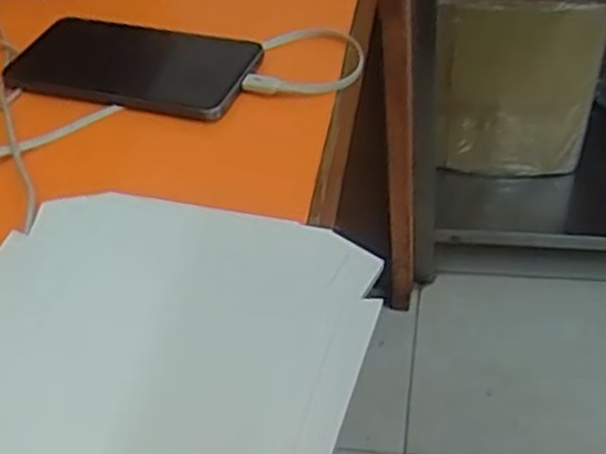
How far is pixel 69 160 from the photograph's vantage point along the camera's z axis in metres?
0.477

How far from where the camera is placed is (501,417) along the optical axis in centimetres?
119.6

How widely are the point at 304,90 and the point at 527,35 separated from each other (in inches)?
31.59

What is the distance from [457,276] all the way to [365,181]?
355 mm

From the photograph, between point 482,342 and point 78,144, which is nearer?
point 78,144

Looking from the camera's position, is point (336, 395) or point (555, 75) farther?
point (555, 75)

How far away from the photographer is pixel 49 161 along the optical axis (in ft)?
1.551

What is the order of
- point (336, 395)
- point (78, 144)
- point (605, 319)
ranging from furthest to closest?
1. point (605, 319)
2. point (78, 144)
3. point (336, 395)

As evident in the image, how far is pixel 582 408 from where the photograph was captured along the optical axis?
1.185 metres

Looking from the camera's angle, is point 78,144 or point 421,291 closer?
point 78,144

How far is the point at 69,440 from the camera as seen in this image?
329mm

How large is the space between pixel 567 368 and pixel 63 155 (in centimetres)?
100.3

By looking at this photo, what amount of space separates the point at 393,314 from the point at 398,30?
53.8 centimetres

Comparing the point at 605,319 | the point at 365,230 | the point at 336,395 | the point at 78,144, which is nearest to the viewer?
the point at 336,395

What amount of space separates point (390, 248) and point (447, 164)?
241 millimetres

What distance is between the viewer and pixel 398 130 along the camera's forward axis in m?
1.086

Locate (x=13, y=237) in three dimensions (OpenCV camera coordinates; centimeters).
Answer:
(-14.9, 0.6, 40.3)

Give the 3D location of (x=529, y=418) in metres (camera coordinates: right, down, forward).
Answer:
(0.360, 0.304, 1.188)

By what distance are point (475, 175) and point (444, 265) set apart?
0.572 ft

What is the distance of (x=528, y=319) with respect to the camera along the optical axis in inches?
51.74

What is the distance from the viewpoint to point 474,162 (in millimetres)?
1338

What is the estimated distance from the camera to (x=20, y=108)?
0.519 meters

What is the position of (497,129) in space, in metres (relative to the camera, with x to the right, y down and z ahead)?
(0.333, -0.167, 1.295)
